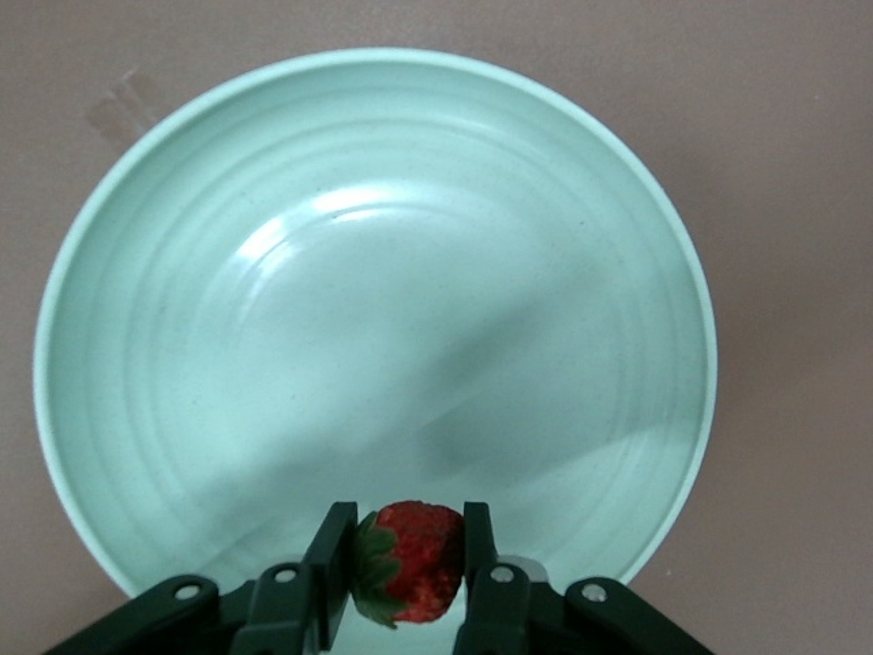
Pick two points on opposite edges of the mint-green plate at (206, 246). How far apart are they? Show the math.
Actual size ≈ 18.7 cm
Edges: (37, 325), (713, 316)
Size in pixels = √((713 − 37)² + (325 − 316)²) = 676 px
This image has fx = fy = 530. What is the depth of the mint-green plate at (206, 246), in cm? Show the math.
Distance from the camera = focal length × actual size / size in pixels = 530 × 18.7 / 676 = 14.7 cm
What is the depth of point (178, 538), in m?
0.165
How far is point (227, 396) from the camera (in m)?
0.168
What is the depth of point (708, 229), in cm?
17.9
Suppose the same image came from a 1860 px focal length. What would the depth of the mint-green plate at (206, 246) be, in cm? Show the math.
Distance from the camera = focal length × actual size / size in pixels = 1860 × 18.7 / 676 = 51.5 cm
